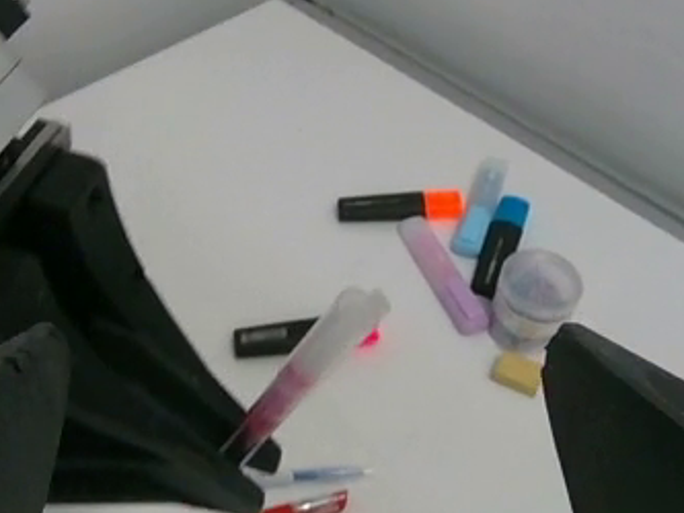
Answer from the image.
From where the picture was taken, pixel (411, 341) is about 61 cm away.
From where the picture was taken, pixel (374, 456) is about 54 cm away.
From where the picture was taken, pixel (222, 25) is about 88 cm away.
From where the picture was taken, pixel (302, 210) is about 69 cm away.
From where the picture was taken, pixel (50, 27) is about 84 cm away.
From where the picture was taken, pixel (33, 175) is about 22 cm away.
